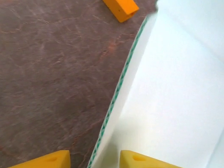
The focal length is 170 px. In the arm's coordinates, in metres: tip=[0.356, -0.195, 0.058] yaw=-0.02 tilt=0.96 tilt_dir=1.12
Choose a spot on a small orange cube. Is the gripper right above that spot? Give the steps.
Small orange cube: pixel (120, 6)
Spot straight below the gripper: (65, 160)
Error right in the picture ~ 0.053 m
Error up in the picture ~ 0.177 m
Picture right, in the arm's axes = (cos(yaw), sin(yaw)) = (cos(-0.02), sin(-0.02)) = (1.000, -0.020)
Picture up, in the arm's axes = (-sin(yaw), cos(yaw)) = (0.020, 1.000)
Move = error right * picture right + error up * picture up = 0.053 * (1.000, -0.020) + 0.177 * (0.020, 1.000) = (0.057, 0.176) m
New position = tip + move = (0.356, -0.195) + (0.057, 0.176) = (0.413, -0.019) m
Distance to move = sqrt(0.057**2 + 0.176**2) = 0.185 m
Lined up (within 0.02 m)? 0.185 >= 0.02, so no
